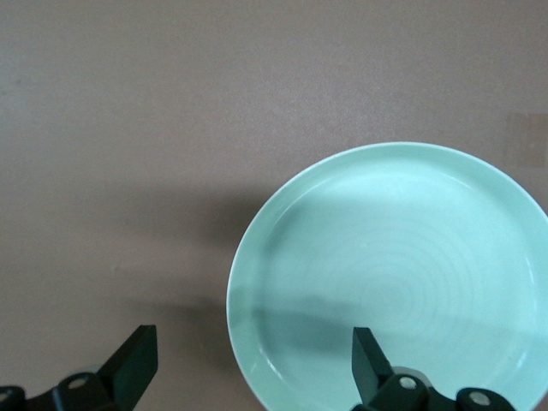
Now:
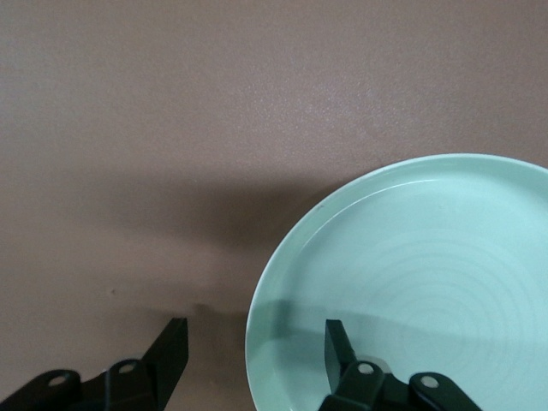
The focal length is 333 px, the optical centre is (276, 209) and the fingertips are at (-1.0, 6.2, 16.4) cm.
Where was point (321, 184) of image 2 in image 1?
[287, 172]
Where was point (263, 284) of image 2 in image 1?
[234, 272]
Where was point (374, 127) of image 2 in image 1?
[331, 123]
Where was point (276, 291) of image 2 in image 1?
[248, 276]
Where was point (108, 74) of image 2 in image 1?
[110, 85]
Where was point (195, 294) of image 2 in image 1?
[186, 288]
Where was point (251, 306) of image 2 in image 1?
[227, 288]
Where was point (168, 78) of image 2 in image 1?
[159, 87]
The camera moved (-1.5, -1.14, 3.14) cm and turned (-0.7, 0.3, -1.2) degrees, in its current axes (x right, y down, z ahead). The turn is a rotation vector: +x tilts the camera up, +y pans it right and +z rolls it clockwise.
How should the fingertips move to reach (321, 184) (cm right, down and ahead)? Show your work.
In image 1: (287, 172)
Lens distortion: small
Without the rotation = (287, 172) rotated by (0.7, -0.3, 1.2) degrees = (286, 168)
Parallax in x = 286 - 321 = -35 px
Pixels from centre = 286 - 276 = 10 px
Depth = (focal length * move right - pixels from centre * move ahead) / parallax = (333 * (-1.5) - 10 * 3.14) / (-35) = (-499.5 - 31.4) / (-35) = -530.9 / (-35) = 15.2 cm
Right of the camera = (x - centre x) * depth / focal length = (321 - 276) * 15.2 / 333 = 2.1 cm
Down from the camera = (y - centre y) * depth / focal length = (184 - 209) * 15.2 / 333 = -1.1 cm
From the fingertips = (right, down, depth) - fingertips = (2.1, -1.1, 15.2) - (-1.0, 6.2, 16.4) = (3.1, -7.3, -1.2) cm
Between the fingers? no
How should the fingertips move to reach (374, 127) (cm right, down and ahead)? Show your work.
In image 1: (331, 123)
Lens distortion: small
Without the rotation = (331, 123) rotated by (0.7, -0.3, 1.2) degrees = (331, 120)
Parallax in x = 331 - 374 = -43 px
Pixels from centre = 331 - 276 = 55 px
Depth = (focal length * move right - pixels from centre * move ahead) / parallax = (333 * (-1.5) - 55 * 3.14) / (-43) = (-499.5 - 172.7) / (-43) = -672.2 / (-43) = 15.6 cm
Right of the camera = (x - centre x) * depth / focal length = (374 - 276) * 15.6 / 333 = 4.6 cm
Down from the camera = (y - centre y) * depth / focal length = (127 - 209) * 15.6 / 333 = -3.8 cm
From the fingertips = (right, down, depth) - fingertips = (4.6, -3.8, 15.6) - (-1.0, 6.2, 16.4) = (5.6, -10.0, -0.8) cm
Between the fingers? no
